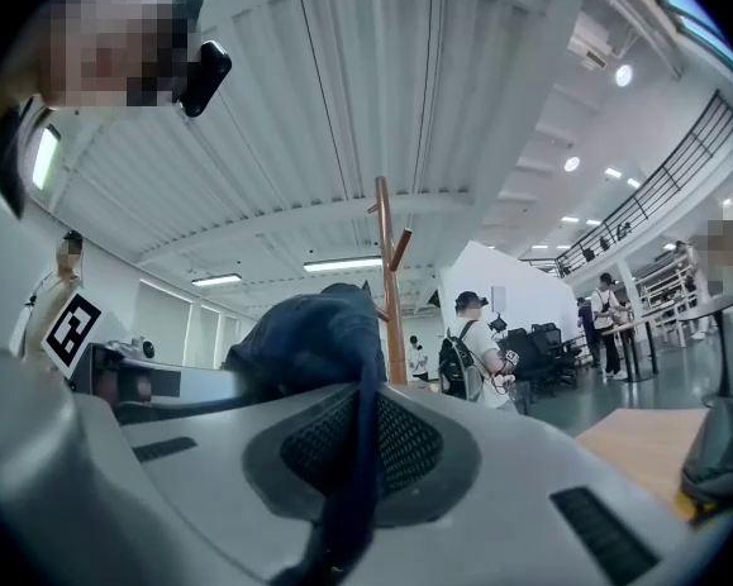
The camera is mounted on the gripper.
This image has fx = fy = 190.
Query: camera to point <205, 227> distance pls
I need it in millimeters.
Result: 2238
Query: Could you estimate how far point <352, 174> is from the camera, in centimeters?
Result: 179.5
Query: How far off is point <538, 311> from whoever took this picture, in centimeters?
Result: 362.6
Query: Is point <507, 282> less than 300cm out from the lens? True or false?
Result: false
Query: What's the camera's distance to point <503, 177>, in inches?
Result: 56.5
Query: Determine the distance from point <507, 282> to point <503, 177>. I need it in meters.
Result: 3.204
